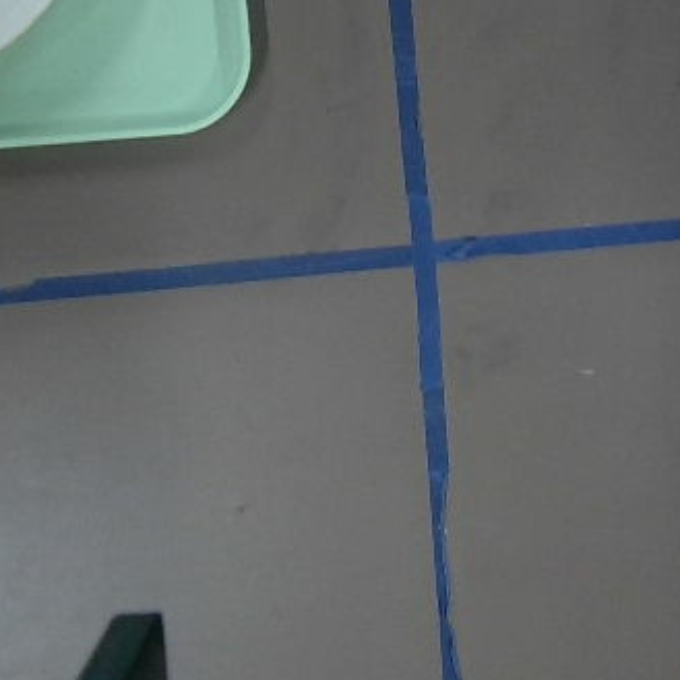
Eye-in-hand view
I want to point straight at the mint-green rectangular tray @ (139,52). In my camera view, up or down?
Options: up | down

up

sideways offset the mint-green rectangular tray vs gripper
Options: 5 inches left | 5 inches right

5 inches left

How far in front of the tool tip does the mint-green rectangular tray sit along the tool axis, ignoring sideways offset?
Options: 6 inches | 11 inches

11 inches

